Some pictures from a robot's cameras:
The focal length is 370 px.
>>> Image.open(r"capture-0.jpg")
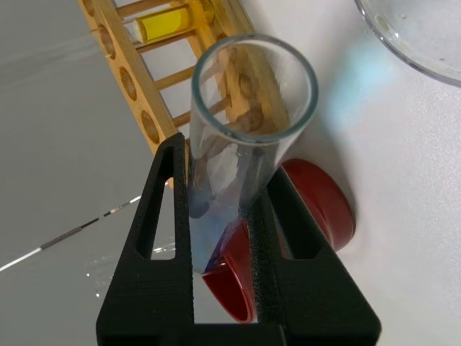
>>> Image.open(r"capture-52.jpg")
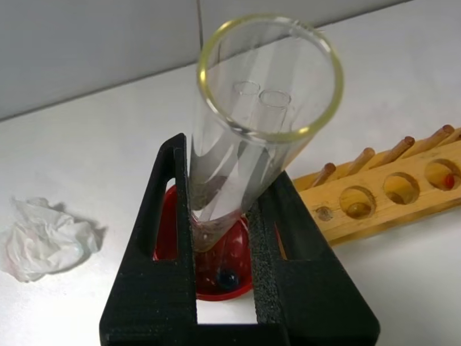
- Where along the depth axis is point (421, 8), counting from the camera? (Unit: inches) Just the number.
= 16.5
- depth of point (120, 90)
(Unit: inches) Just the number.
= 15.0
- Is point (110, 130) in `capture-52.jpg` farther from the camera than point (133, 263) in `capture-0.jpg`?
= Yes
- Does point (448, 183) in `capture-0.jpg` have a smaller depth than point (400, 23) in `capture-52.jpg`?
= Yes
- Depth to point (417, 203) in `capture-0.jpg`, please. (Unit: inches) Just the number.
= 7.9
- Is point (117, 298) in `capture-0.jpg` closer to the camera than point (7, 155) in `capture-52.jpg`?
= Yes
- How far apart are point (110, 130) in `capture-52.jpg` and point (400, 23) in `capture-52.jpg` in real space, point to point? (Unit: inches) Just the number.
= 12.9
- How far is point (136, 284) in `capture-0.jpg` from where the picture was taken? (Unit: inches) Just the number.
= 3.0
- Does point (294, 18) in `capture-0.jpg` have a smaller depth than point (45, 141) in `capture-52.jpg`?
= Yes
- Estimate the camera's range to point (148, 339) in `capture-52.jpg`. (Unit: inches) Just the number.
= 2.7
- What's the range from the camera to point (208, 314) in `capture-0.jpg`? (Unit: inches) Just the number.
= 17.3
